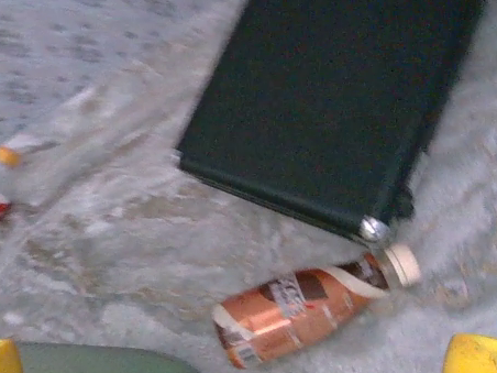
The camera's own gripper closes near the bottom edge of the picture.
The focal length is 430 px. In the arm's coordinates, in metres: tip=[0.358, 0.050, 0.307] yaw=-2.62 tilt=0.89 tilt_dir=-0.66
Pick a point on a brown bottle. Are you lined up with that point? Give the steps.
Brown bottle: at (283, 316)
Spot straight below the gripper: (390, 355)
Gap right in the image ≈ -0.065 m
Gap up in the image ≈ 0.029 m
Image right, in the arm's axes = (cos(yaw), sin(yaw)) = (cos(-2.62), sin(-2.62)) = (-0.867, -0.498)
Image up, in the arm's axes = (-sin(yaw), cos(yaw)) = (0.498, -0.867)
Move = gap right * image right + gap up * image up = -0.065 * (-0.867, -0.498) + 0.029 * (0.498, -0.867) = (0.071, 0.007) m
New position = tip + move = (0.358, 0.050) + (0.071, 0.007) = (0.429, 0.057) m
Distance to move = sqrt(0.071^2 + 0.007^2) = 0.071 m
Lined up (within 0.02 m)? 0.071 >= 0.02, so no
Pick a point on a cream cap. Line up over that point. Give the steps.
Cream cap: at (405, 264)
Spot straight below the gripper: (390, 355)
Gap right in the image ≈ 0.023 m
Gap up in the image ≈ 0.065 m
Image right, in the arm's axes = (cos(yaw), sin(yaw)) = (cos(-2.62), sin(-2.62)) = (-0.867, -0.498)
Image up, in the arm's axes = (-sin(yaw), cos(yaw)) = (0.498, -0.867)
Move = gap right * image right + gap up * image up = 0.023 * (-0.867, -0.498) + 0.065 * (0.498, -0.867) = (0.012, -0.068) m
New position = tip + move = (0.358, 0.050) + (0.012, -0.068) = (0.370, -0.018) m
Distance to move = sqrt(0.012^2 + (-0.068)^2) = 0.069 m
Lined up before moving (within 0.02 m)? 0.069 >= 0.02, so no
